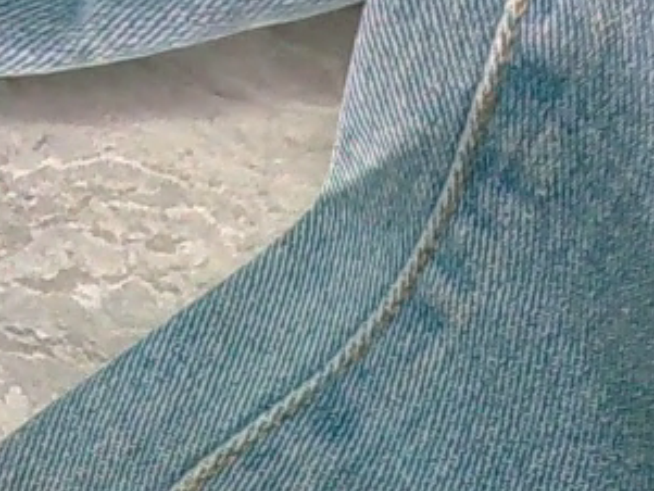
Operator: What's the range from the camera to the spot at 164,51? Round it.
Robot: 14 centimeters
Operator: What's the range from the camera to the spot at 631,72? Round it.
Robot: 11 centimeters
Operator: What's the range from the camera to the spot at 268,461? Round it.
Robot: 12 centimeters
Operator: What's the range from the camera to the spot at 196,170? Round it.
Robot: 14 centimeters
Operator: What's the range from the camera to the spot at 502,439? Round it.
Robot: 11 centimeters
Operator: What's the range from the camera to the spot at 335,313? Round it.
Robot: 12 centimeters
